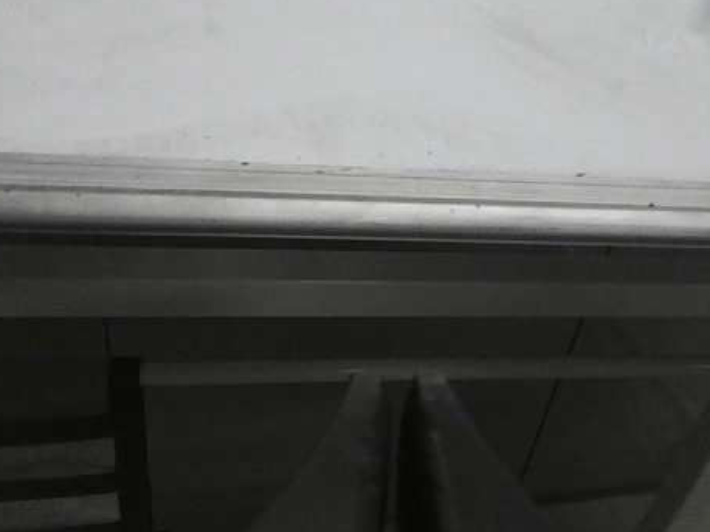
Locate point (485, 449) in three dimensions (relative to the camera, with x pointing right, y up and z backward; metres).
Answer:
(0.015, -0.021, -0.091)

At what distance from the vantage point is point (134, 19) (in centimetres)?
21.7

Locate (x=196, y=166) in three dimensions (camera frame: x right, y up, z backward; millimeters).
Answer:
(-45, 28, -220)

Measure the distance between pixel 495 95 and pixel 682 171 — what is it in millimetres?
68

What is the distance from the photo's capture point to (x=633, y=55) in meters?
0.240

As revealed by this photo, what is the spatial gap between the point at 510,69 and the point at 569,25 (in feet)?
0.082

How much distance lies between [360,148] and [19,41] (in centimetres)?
9.8

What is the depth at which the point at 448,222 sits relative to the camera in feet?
0.757

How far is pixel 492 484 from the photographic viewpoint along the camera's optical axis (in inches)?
3.26

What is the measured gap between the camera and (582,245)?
9.33 inches

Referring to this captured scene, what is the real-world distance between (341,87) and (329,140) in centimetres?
1.6

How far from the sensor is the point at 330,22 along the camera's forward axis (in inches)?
8.87

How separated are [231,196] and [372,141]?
0.146 ft

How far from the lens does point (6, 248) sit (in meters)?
0.213

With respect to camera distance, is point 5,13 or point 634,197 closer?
point 5,13

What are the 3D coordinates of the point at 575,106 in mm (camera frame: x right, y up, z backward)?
(70, 51, -237)

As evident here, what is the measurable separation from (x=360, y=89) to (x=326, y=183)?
31 mm

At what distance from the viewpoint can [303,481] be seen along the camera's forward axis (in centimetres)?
8.3

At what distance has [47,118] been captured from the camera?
0.702 feet

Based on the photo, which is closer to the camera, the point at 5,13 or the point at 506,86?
the point at 5,13
